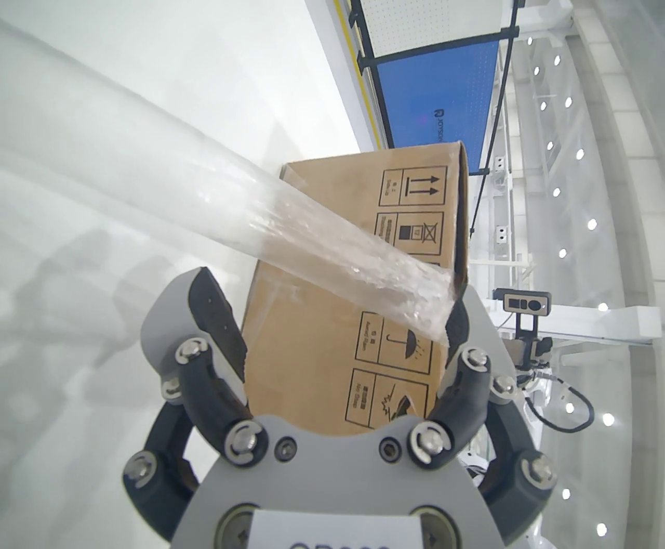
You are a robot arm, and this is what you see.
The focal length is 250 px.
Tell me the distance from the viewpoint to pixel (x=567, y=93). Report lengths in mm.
roughly 4912 mm

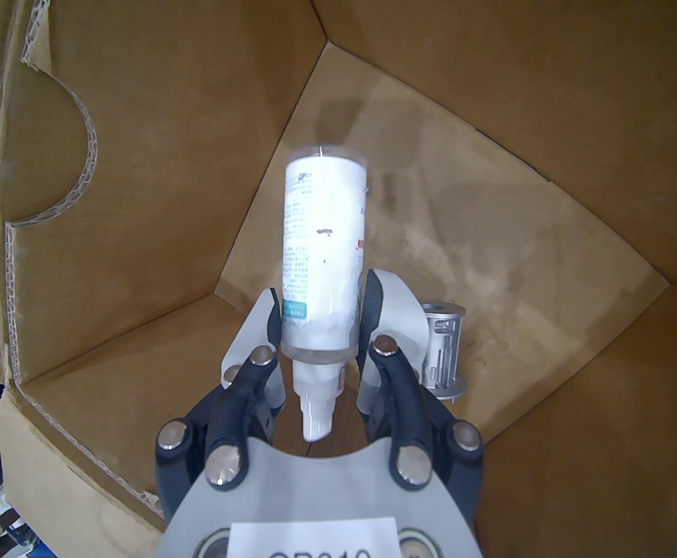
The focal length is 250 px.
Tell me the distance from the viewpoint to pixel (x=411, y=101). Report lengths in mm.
roughly 163 mm

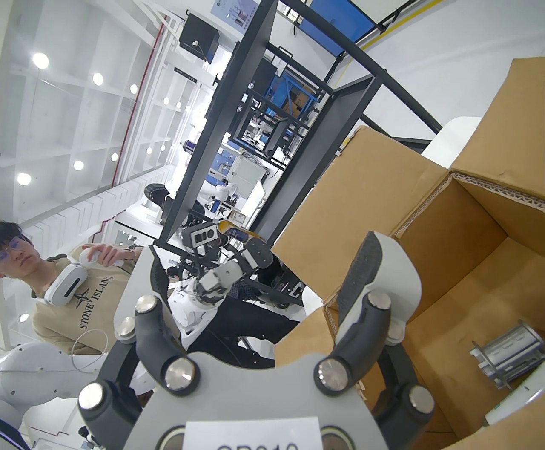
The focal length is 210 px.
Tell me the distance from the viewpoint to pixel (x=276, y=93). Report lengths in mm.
roughly 2704 mm

